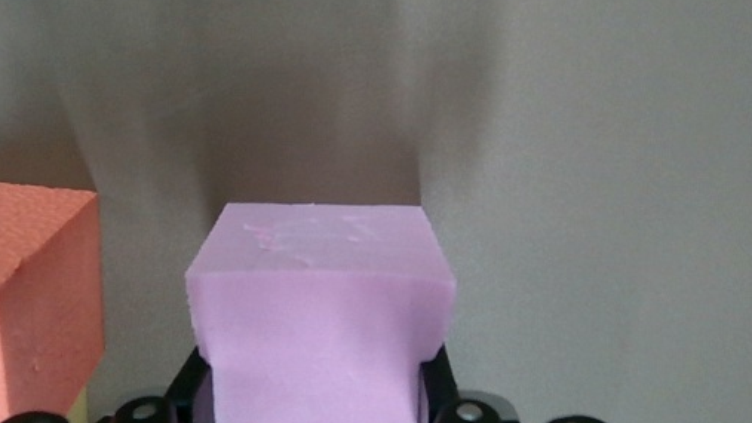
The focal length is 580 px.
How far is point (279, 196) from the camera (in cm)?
18.6
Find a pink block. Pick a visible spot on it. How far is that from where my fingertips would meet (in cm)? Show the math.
Where the fingertips would meet: pixel (321, 382), depth ≈ 16.4 cm
Pink block: pixel (321, 303), depth ≈ 13.3 cm
Ahead = object depth - fingertip depth = 13.3 - 16.4 = -3.1 cm
Right of the fingertips ≈ 0.2 cm
Down from the fingertips ≈ -3.0 cm
Straight-line distance = sqrt(ahead^2 + right^2 + down^2) = sqrt((-3.1)^2 + 0.2^2 + (-3.0)^2) = 4.3 cm
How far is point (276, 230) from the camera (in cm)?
15.6
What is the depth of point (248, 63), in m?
0.172
